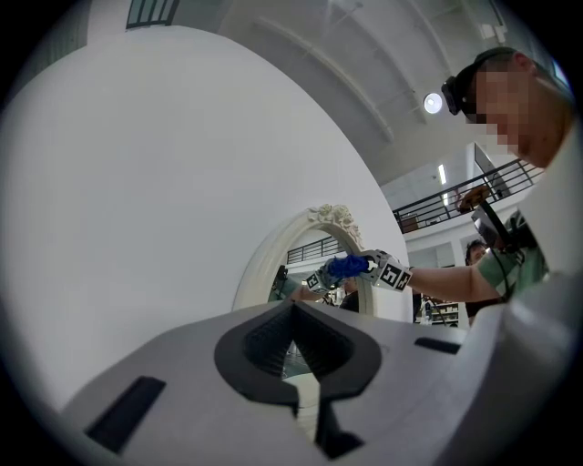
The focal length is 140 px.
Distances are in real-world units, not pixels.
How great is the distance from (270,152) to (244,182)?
171mm

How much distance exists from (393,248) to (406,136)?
4468 millimetres

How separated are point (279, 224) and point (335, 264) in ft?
0.807

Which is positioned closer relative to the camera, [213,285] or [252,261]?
[213,285]

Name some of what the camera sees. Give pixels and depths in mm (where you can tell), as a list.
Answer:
- cloth [346,267]: 442 mm
- mirror [296,265]

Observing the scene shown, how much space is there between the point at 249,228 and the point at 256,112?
497 millimetres

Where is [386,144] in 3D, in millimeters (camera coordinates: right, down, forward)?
(2981, -2839, 3442)

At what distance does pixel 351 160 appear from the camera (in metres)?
0.997

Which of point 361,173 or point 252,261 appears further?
point 361,173

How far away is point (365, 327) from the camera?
0.064 m

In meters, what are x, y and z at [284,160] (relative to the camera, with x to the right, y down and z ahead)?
(-0.030, -0.256, 0.452)

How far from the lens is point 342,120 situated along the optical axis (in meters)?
3.336

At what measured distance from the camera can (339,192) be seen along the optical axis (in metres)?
0.647

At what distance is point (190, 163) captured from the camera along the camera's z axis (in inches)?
9.93

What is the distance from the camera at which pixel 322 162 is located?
0.638 metres

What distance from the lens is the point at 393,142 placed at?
332.8 centimetres

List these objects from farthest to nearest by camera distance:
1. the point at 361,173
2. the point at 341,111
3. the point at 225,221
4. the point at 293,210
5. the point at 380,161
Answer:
the point at 380,161 > the point at 341,111 > the point at 361,173 > the point at 293,210 > the point at 225,221

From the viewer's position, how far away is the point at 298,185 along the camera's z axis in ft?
1.503
